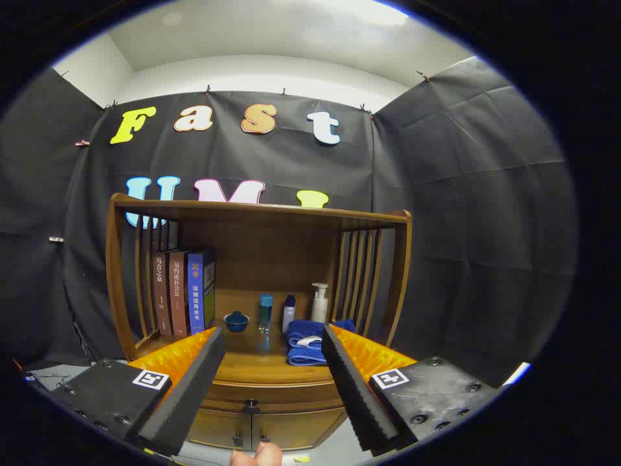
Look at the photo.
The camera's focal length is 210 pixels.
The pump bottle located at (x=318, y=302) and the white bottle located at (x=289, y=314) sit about 92 mm from each other.
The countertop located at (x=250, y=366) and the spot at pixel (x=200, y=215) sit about 388 mm from each other.
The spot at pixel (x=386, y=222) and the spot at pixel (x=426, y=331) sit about 730 mm from each other.
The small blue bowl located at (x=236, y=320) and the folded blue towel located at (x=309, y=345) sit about 238 mm from each other.
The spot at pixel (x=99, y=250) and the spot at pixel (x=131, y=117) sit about 962 mm from each other.
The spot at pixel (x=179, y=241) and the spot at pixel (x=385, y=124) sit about 1285 mm from each other.
